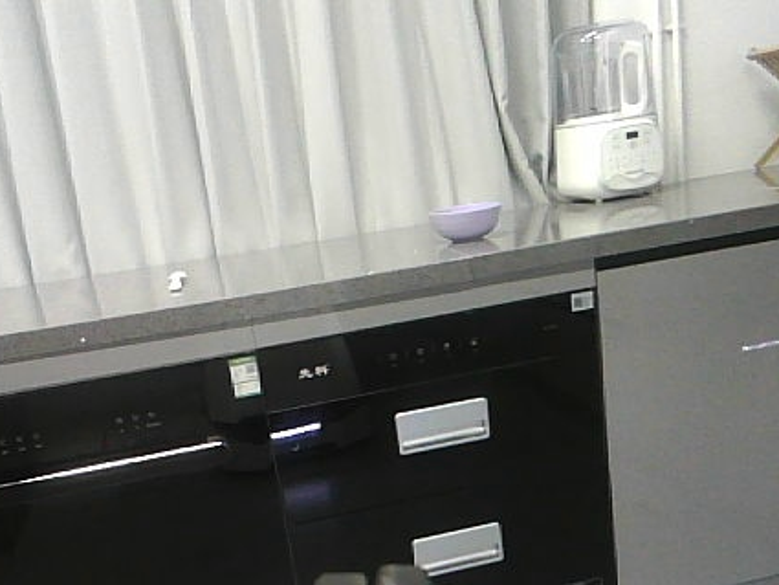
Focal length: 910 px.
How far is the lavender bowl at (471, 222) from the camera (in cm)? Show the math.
True size ~ 11.8 cm
Endpoints: (434, 227), (499, 219)
Size in pixels = sqrt((499 - 434)**2 + (227 - 219)**2) = 65 px
Depth = focal length * true size / size in pixels = 910 * 11.8 / 65 = 165.2 cm
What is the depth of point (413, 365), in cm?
152.3
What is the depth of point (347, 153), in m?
2.019
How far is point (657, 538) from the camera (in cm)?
171.1
